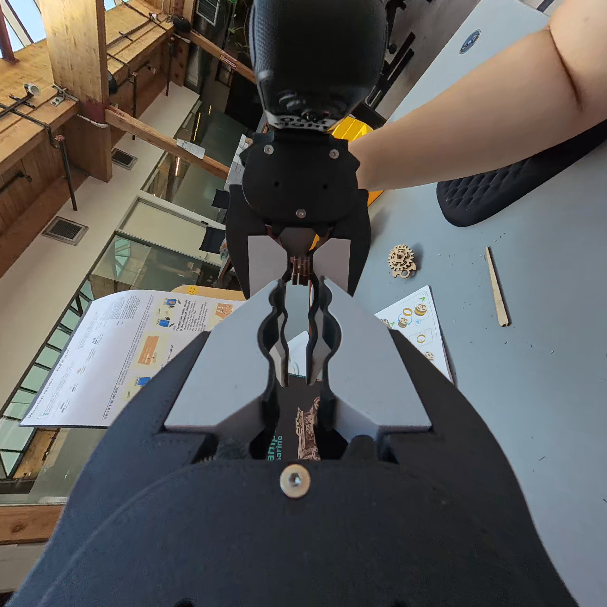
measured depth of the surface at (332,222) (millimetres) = 162
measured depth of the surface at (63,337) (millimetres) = 3593
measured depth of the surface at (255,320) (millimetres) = 100
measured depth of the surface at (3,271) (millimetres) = 3363
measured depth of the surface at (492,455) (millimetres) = 58
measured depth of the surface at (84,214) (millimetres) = 4277
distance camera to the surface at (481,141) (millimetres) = 246
